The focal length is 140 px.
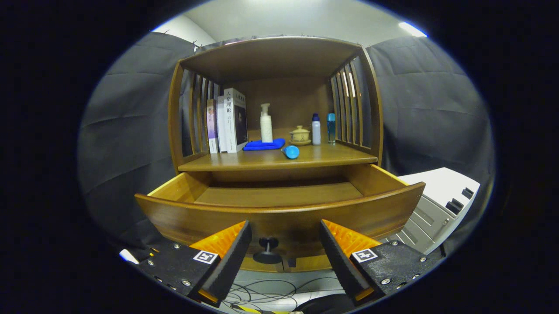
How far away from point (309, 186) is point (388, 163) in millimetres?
1026

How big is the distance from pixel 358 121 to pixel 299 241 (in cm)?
39.9

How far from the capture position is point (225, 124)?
45.9 cm

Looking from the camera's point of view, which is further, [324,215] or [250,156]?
[250,156]

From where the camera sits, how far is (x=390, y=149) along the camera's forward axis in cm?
97.0

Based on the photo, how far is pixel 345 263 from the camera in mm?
61

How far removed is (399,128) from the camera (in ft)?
2.714

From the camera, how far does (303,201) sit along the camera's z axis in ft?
1.149

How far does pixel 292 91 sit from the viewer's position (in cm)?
58.8

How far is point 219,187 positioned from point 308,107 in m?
0.543

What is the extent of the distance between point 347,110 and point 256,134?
0.415 metres

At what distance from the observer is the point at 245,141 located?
1.955 ft

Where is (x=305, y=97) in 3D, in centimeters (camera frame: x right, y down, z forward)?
(9.7, -35.1, 59.5)

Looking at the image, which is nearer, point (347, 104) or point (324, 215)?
point (324, 215)

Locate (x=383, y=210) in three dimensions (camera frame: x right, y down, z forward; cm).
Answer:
(13.1, 7.3, 14.5)

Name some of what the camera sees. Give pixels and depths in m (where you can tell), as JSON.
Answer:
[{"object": "lidded ceramic cup", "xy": [300, 134], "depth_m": 0.526}, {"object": "folded blue cloth", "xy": [263, 146], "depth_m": 0.505}, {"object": "white pump bottle", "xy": [266, 124], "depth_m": 0.533}, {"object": "grey-white machine", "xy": [441, 205]}, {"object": "blue cylinder", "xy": [291, 152], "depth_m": 0.337}]

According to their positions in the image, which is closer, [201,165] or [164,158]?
[201,165]

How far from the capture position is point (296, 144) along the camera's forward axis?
1.769 feet
